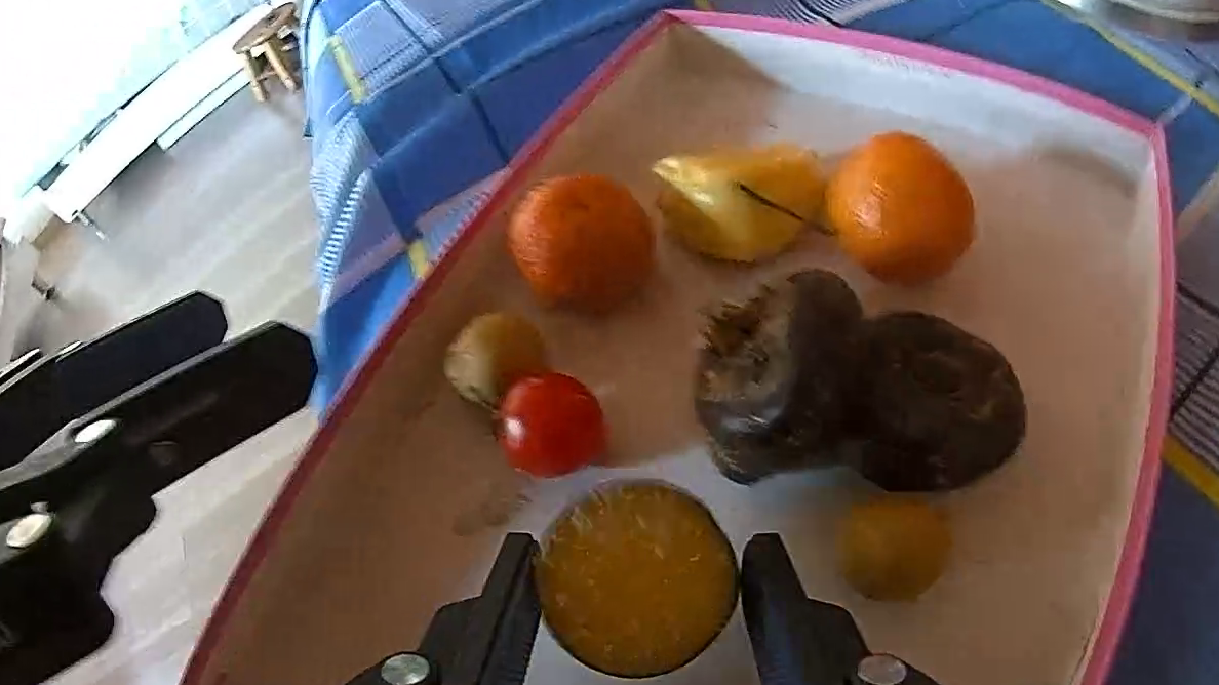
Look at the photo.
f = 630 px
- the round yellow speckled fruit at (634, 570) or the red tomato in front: round yellow speckled fruit
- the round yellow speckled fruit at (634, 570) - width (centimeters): 3.3
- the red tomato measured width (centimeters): 2.5
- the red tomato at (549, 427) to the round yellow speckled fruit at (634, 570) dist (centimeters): 5.4
